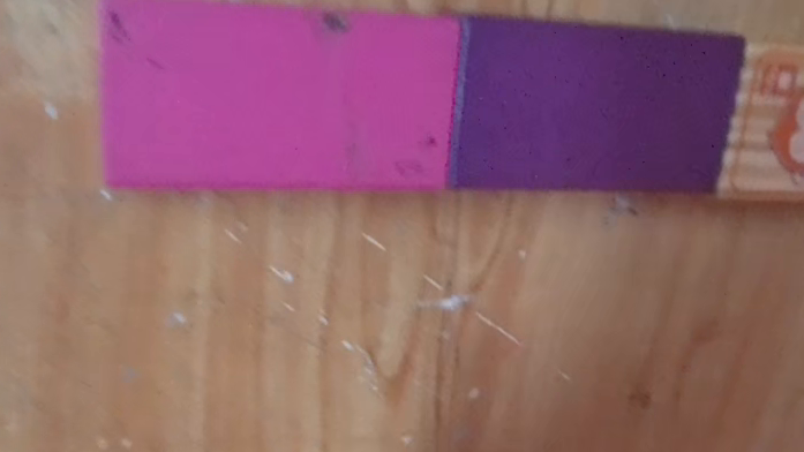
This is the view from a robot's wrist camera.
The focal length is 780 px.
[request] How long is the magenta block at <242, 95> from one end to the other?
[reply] 61 mm.
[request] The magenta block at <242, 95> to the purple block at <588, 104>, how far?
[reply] 66 mm.
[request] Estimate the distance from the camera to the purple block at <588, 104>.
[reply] 148 mm.
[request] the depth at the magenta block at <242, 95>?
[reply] 130 mm.
